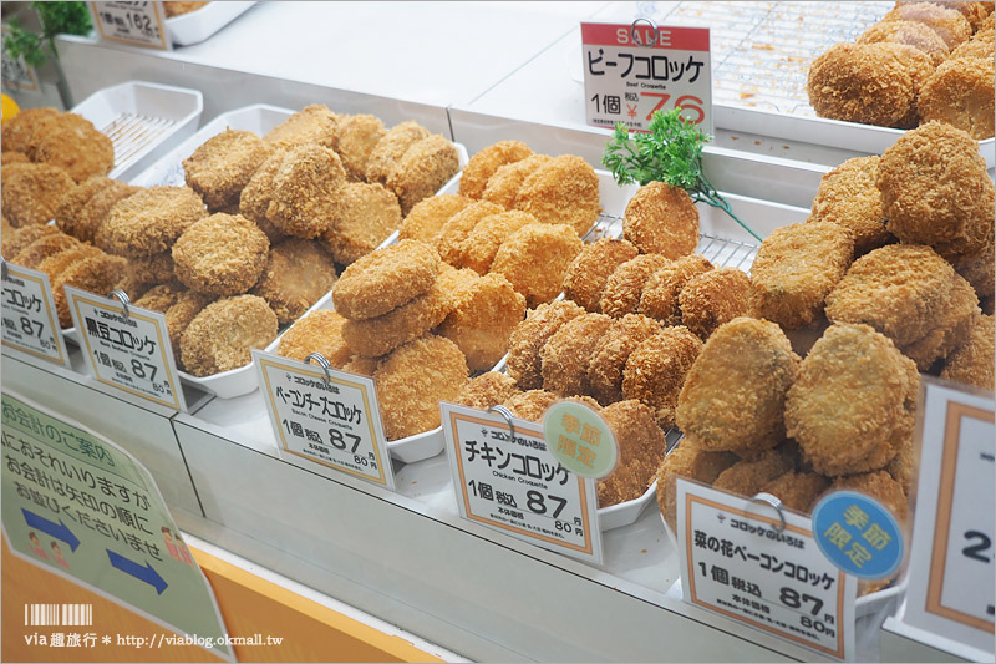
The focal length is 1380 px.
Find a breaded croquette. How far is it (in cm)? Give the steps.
Pixel: (738, 388)
Endpoints: (711, 450), (768, 322)
Apparent size = √((768 - 711)² + (450 - 322)²) = 140 px
Actual size ≈ 7.9 cm
Depth = focal length × actual size / apparent size = 1380 × 7.9 / 140 = 77.9 cm
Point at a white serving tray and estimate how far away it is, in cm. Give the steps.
Pixel: (142, 121)
Endpoints: (74, 112), (202, 110)
Apparent size = √((202 - 74)² + (112 - 110)²) = 128 px
Actual size ≈ 13.9 cm
Depth = focal length × actual size / apparent size = 1380 × 13.9 / 128 = 149.9 cm
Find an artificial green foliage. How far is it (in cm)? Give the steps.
Pixel: (665, 158)
Endpoints: (613, 132), (760, 238)
Apparent size = √((760 - 613)² + (238 - 132)²) = 181 px
Actual size ≈ 14.2 cm
Depth = focal length × actual size / apparent size = 1380 × 14.2 / 181 = 108.3 cm
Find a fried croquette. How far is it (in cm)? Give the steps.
Pixel: (852, 401)
Endpoints: (833, 475), (870, 327)
Apparent size = √((870 - 833)² + (475 - 327)²) = 153 px
Actual size ≈ 8.3 cm
Depth = focal length × actual size / apparent size = 1380 × 8.3 / 153 = 74.9 cm
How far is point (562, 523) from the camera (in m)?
0.867
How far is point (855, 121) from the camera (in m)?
1.110
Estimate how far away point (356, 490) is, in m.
0.981
